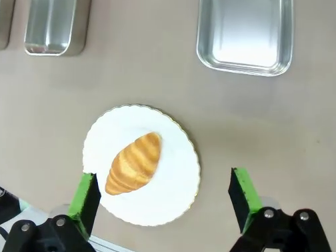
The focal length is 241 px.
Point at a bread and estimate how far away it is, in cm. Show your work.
Location: (133, 164)
Edges: (120, 151), (149, 180)
Size in the image = sqrt((149 - 120)^2 + (180 - 151)^2) = 41 px
True size ≈ 6.8 cm
Distance from the camera = focal length * true size / size in the image = 241 * 6.8 / 41 = 40.0 cm
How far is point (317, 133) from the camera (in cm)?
30.4
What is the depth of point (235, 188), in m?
0.125
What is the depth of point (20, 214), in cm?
67.1
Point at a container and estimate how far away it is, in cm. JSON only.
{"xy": [245, 19], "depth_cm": 32.8}
